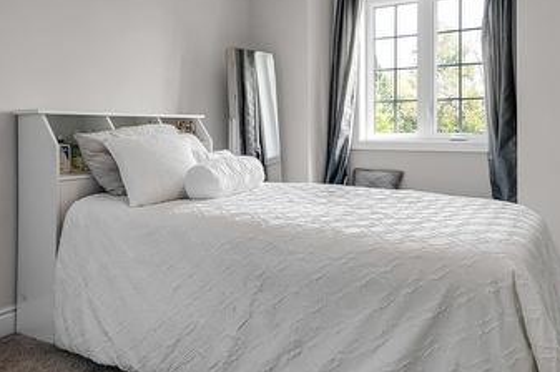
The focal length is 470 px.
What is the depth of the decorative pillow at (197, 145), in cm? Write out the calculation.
Edges: (184, 132), (201, 162)
Real size ≈ 19.3 cm
Size in the image = √((201 − 184)² + (162 − 132)²) = 34 px
Depth = focal length × real size / size in the image = 470 × 19.3 / 34 = 266.8 cm
